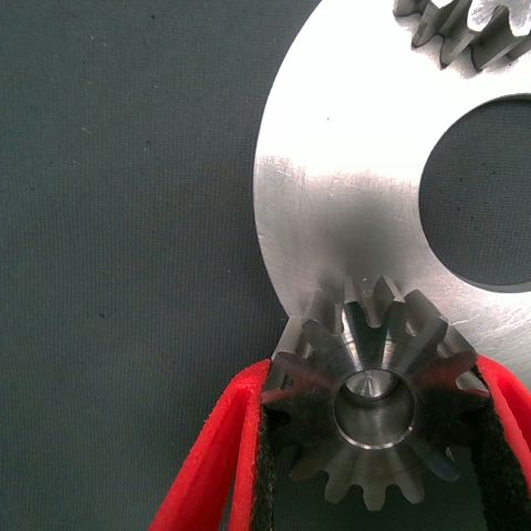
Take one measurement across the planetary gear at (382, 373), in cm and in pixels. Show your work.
Real span: about 4.6 cm
Opposite edges: (327, 500), (418, 292)
Apparent span = sqrt((418 - 327)^2 + (500 - 292)^2) = 227 px
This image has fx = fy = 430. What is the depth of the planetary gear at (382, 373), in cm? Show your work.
Distance = focal length * real span / apparent span = 430 * 4.6 / 227 = 8.7 cm
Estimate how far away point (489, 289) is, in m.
0.117
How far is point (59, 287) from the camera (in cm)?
13.0
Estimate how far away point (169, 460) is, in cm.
14.3
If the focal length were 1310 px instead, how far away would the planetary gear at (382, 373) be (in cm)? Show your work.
Distance = focal length * real span / apparent span = 1310 * 4.6 / 227 = 26.5 cm
